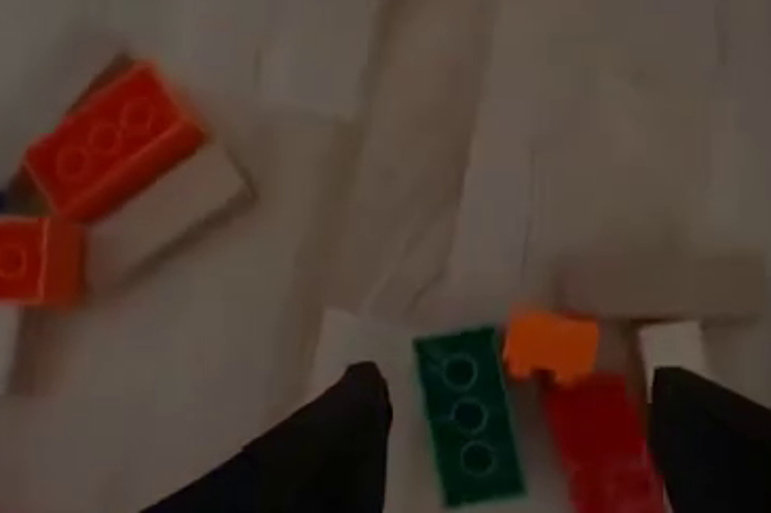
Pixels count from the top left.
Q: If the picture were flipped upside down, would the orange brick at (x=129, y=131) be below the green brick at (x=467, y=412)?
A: yes
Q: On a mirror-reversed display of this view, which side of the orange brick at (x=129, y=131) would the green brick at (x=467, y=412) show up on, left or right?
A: left
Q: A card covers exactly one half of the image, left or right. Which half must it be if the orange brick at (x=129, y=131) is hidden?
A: left
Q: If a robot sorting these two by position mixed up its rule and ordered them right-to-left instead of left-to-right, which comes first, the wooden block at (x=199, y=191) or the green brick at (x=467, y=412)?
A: the green brick
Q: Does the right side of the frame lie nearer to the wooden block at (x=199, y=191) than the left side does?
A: no
